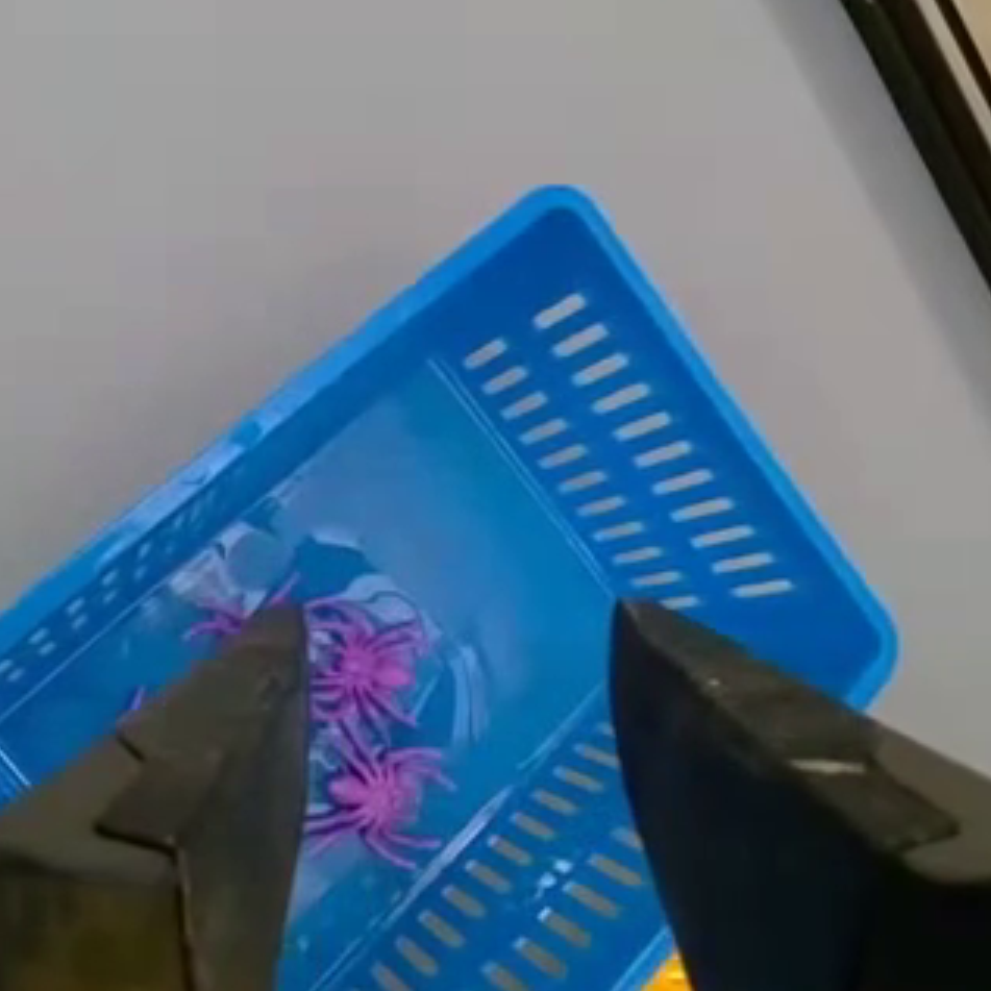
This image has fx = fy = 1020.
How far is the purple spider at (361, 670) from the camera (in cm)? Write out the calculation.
True span ≈ 2.3 cm
Endpoints: (356, 721), (367, 612)
Span in the image = √((367 - 356)² + (721 - 612)²) = 110 px
Distance from the camera = focal length × true span / span in the image = 1020 × 2.3 / 110 = 21.3 cm
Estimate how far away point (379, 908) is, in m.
0.208
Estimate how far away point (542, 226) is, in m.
0.179
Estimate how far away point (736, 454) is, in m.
0.189
